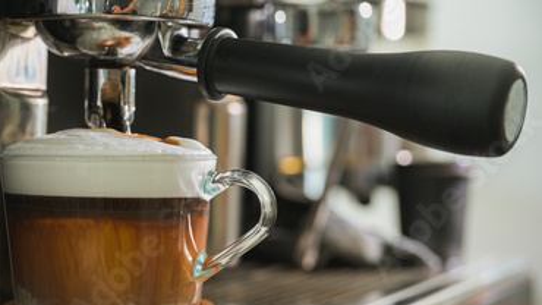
Prompt: Need to know how long the glass cup rim is before moving on. Use centimeters. Digits only.
Response: 8.4

Prompt: how big is the milk foam layer at (106, 166) lengthwise
Use centimeters. Digits only.
Response: 8.4

Prompt: The black plastic part at (381, 88): how long? Use centimeters. Digits only.
Response: 12.7

